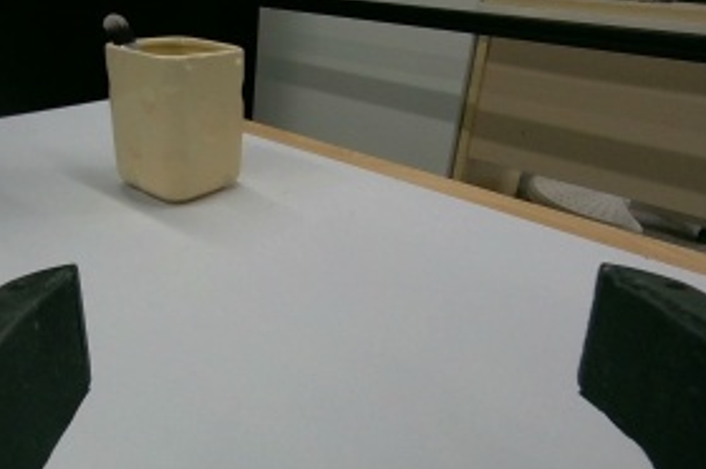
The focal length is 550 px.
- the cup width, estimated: 98 millimetres
